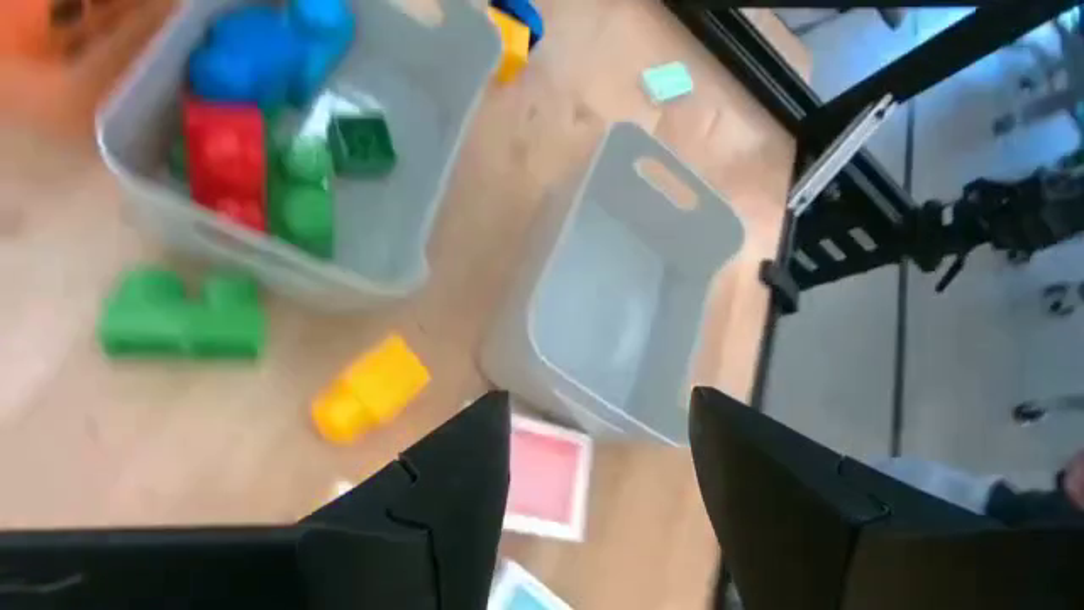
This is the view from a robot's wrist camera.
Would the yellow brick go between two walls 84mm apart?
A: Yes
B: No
A
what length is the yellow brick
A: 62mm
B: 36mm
A
